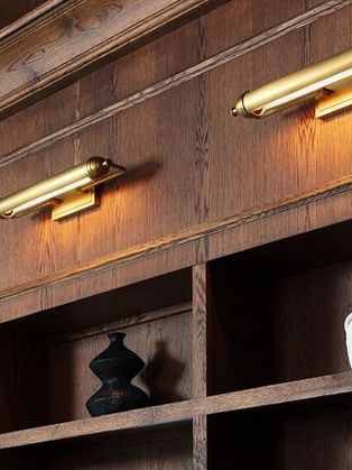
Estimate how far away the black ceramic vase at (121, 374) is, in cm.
292.8
